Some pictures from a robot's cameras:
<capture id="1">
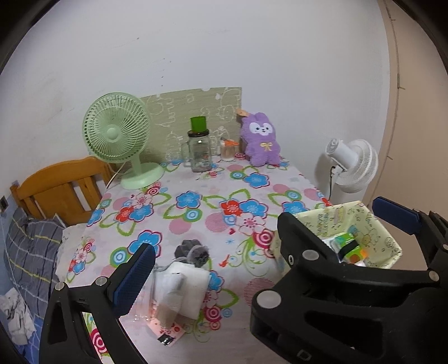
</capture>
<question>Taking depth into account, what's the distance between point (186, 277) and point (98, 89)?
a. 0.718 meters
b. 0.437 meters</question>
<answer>a</answer>
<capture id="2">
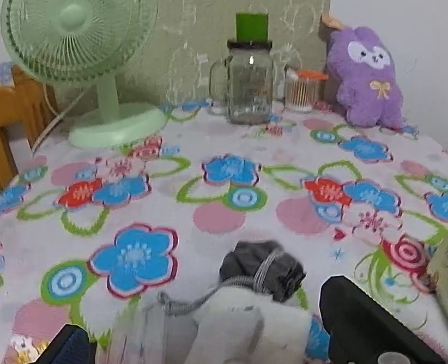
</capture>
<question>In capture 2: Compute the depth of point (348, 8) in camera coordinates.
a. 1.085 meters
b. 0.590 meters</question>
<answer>b</answer>
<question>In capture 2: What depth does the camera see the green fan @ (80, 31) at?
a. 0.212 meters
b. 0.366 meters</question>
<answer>b</answer>
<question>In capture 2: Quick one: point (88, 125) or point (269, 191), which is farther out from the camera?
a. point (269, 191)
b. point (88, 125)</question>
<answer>b</answer>
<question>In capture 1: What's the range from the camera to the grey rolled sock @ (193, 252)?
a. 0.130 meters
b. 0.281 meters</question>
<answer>b</answer>
